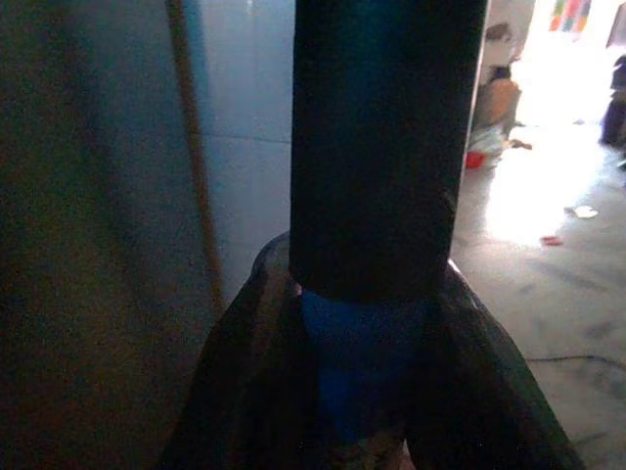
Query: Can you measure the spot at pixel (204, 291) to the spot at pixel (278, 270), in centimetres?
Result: 76.3 cm.
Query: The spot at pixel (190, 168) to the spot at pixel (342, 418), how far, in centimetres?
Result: 68.4 cm.
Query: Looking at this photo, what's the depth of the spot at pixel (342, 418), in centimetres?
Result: 6.8 cm.
